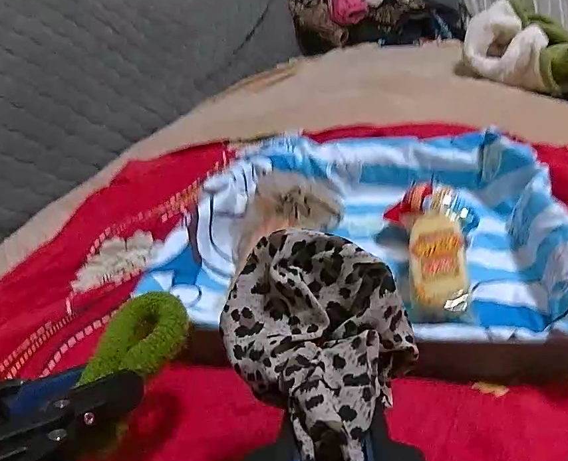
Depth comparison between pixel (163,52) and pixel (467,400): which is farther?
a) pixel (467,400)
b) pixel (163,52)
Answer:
b
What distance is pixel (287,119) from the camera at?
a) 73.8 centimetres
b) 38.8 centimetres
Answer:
a
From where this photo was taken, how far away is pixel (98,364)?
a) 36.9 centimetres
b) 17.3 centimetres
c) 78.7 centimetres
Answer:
b
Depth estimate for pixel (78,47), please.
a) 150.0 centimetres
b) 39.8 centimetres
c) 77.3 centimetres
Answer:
c
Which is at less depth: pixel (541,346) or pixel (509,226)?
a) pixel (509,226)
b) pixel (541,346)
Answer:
b
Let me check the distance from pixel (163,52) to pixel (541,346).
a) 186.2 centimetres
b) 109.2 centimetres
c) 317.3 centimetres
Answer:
b
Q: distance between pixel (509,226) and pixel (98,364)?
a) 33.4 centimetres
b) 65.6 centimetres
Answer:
a
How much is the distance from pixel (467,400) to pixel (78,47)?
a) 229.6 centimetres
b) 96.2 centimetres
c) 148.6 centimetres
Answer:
b
